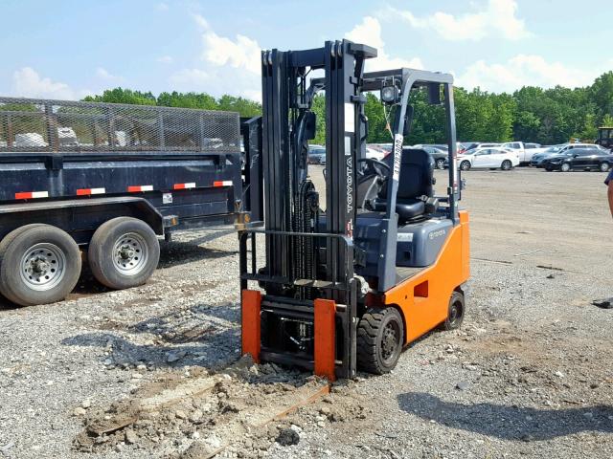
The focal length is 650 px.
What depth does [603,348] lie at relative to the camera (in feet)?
20.6

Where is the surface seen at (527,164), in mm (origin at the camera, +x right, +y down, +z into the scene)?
(14350, -4202, 42500)

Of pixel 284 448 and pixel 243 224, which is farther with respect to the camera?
pixel 243 224

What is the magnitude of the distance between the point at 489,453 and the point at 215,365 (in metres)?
2.54

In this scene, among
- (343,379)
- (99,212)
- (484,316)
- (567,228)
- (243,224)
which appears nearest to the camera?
(343,379)

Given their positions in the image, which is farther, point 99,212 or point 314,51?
point 99,212

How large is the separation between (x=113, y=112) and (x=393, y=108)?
16.3 ft

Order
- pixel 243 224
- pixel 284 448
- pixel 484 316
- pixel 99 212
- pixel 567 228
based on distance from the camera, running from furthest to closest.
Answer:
pixel 567 228 → pixel 243 224 → pixel 99 212 → pixel 484 316 → pixel 284 448

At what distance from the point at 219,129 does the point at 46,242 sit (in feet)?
11.8

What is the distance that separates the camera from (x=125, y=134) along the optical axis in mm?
9312

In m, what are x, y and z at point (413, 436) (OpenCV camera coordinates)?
(0.73, 1.41, 4.45)

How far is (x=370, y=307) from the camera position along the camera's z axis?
549 centimetres

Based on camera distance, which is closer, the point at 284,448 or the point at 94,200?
the point at 284,448

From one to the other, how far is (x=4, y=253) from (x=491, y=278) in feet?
21.3

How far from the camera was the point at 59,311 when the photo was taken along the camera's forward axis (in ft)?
25.8

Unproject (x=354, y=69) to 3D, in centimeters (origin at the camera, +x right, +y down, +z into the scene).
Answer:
(39, -131, 532)

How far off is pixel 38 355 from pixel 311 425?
9.81 feet

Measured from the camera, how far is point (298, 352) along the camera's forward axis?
5621mm

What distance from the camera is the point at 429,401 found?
506 cm

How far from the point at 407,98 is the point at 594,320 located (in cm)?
351

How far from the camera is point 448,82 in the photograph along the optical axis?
6.48 metres

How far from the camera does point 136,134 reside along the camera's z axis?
9.44 metres

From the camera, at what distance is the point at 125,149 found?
30.5ft
